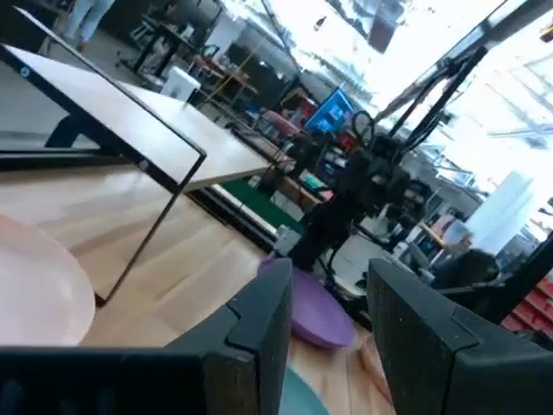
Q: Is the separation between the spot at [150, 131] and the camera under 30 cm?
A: nope
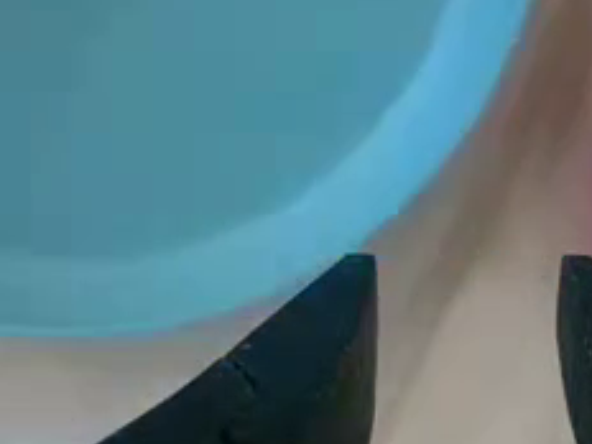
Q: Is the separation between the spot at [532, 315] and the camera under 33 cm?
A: yep
